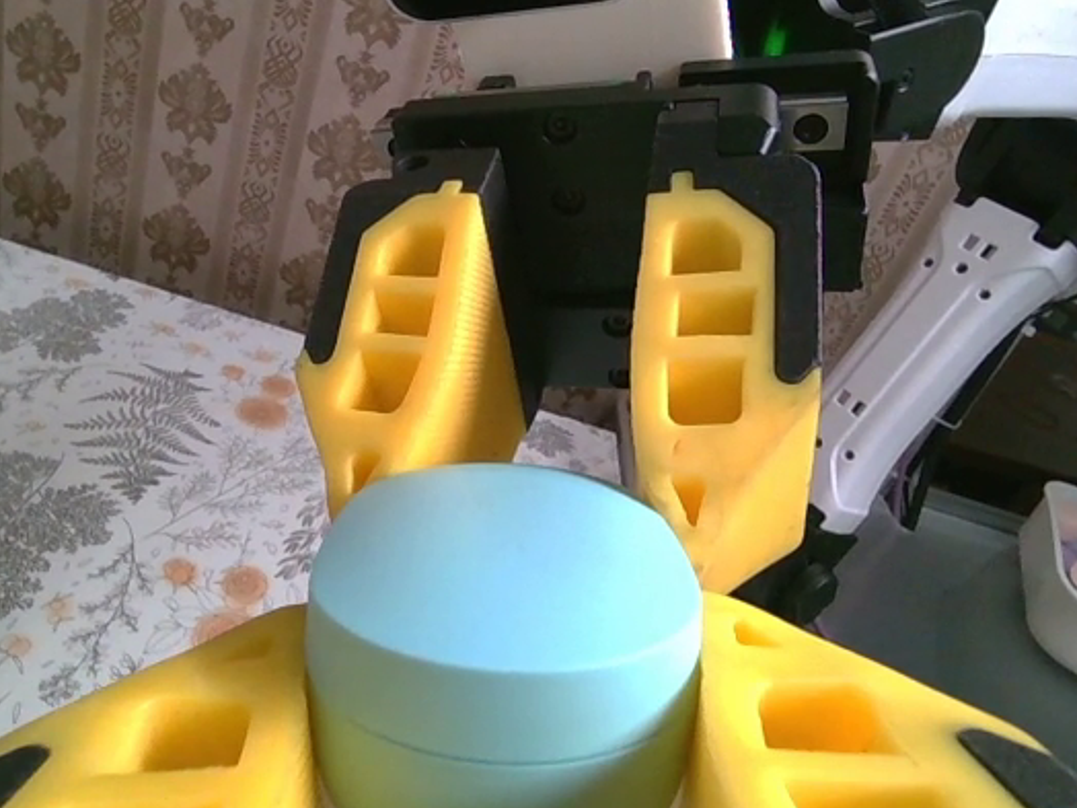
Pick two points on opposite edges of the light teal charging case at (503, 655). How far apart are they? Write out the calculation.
Actual size ≈ 3.4 cm
Opposite edges: (307, 655), (697, 655)
Size in the image = 697 − 307 = 390 px
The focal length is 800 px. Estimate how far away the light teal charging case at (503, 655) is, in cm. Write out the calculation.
Distance from the camera = focal length × actual size / size in the image = 800 × 3.4 / 390 = 7.0 cm
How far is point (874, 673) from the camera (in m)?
0.071
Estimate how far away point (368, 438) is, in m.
0.117
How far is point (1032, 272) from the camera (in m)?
0.404
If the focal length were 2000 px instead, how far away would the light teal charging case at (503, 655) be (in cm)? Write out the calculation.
Distance from the camera = focal length × actual size / size in the image = 2000 × 3.4 / 390 = 17.4 cm
